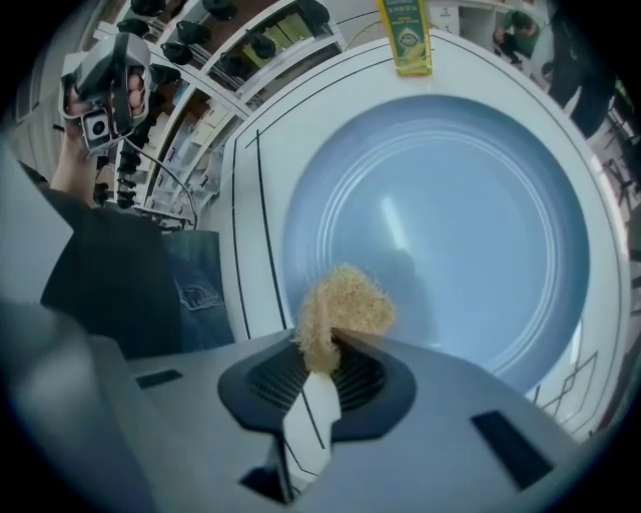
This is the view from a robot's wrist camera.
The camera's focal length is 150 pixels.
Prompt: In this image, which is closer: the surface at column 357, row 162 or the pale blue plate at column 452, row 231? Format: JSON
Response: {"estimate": "pale blue plate at column 452, row 231"}

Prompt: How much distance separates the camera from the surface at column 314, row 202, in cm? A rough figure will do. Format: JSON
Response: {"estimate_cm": 14}

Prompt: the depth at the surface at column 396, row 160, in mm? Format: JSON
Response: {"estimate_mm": 114}

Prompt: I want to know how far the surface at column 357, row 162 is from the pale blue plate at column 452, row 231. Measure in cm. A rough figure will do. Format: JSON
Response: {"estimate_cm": 10}

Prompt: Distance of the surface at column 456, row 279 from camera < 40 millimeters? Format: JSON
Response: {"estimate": false}

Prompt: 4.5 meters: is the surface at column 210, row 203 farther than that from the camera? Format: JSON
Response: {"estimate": false}

